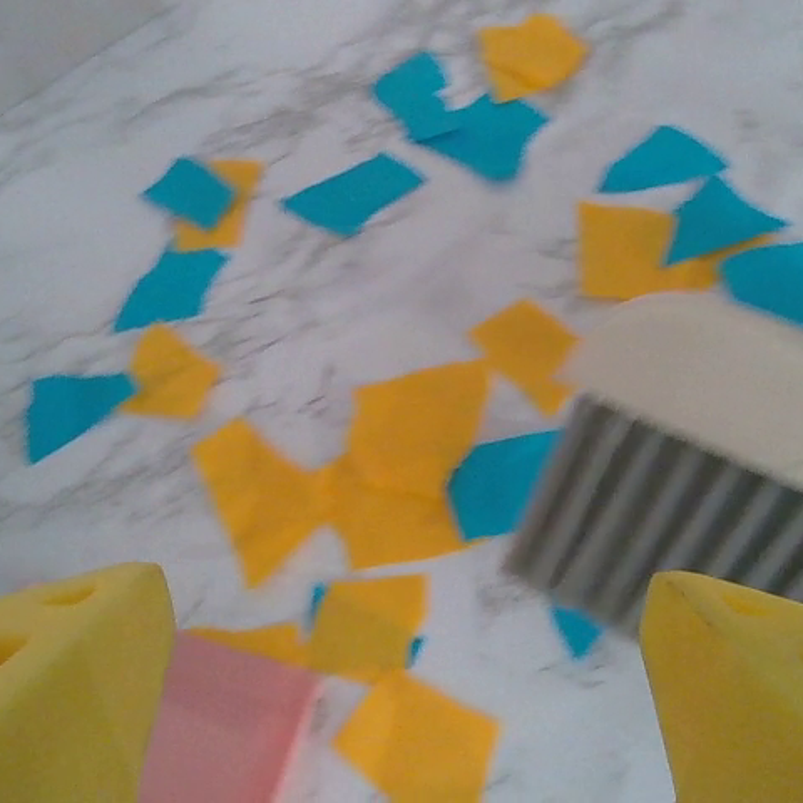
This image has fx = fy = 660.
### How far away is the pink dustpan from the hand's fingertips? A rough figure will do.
216 millimetres

